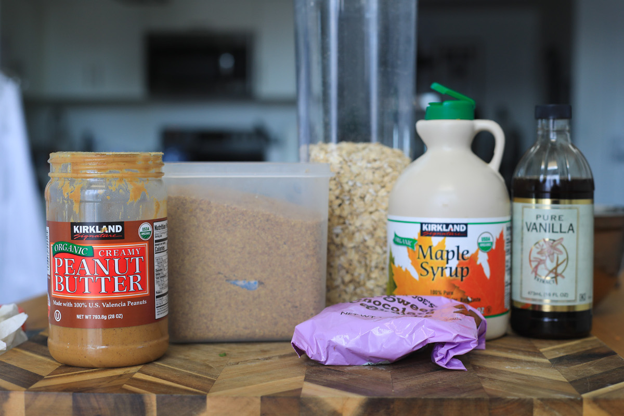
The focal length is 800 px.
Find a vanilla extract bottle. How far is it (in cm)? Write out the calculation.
Location: (552, 234)
Edges: (552, 337), (554, 105)
Span in the image = sqrt((554 - 552)^2 + (337 - 105)^2) = 232 px
Actual span ≈ 19.3 cm
Distance = focal length * actual span / span in the image = 800 * 19.3 / 232 = 66.6 cm
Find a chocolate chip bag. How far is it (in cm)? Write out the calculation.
Location: (390, 330)
Edges: (293, 336), (485, 323)
Span in the image = sqrt((485 - 293)^2 + (336 - 323)^2) = 192 px
Actual span ≈ 14.5 cm
Distance = focal length * actual span / span in the image = 800 * 14.5 / 192 = 60.4 cm
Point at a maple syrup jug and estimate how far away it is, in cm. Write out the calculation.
Location: (452, 216)
Edges: (445, 87), (486, 337)
Span in the image = sqrt((486 - 445)^2 + (337 - 87)^2) = 253 px
Actual span ≈ 20.8 cm
Distance = focal length * actual span / span in the image = 800 * 20.8 / 253 = 65.8 cm
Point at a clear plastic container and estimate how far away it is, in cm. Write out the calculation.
Location: (107, 259)
Edges: (105, 154), (109, 365)
Span in the image = sqrt((109 - 105)^2 + (365 - 154)^2) = 211 px
Actual span ≈ 15.6 cm
Distance = focal length * actual span / span in the image = 800 * 15.6 / 211 = 59.1 cm
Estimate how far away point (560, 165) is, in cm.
66.1
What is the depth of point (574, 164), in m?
0.663
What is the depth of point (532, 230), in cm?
67.3
